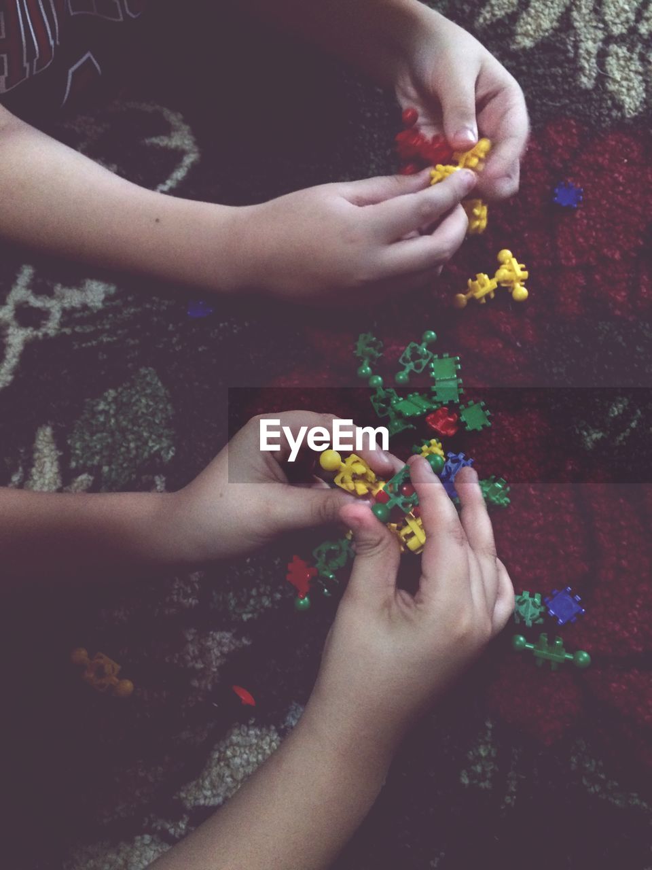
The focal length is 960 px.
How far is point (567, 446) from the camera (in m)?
0.48
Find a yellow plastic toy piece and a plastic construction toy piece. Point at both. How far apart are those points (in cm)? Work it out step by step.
Yellow plastic toy piece: at (102, 673), depth ≈ 45.5 cm
Plastic construction toy piece: at (551, 652), depth ≈ 45.4 cm
Gap in the image plane ≈ 21.2 cm
Depth gap = 45.5 − 45.4 = 0.1 cm
Distance = √(gap in the image plane² + depth gap²) = √(21.2² + 0.1²) = 21.2 cm
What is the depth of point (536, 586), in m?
0.47
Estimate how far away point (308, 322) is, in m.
0.49
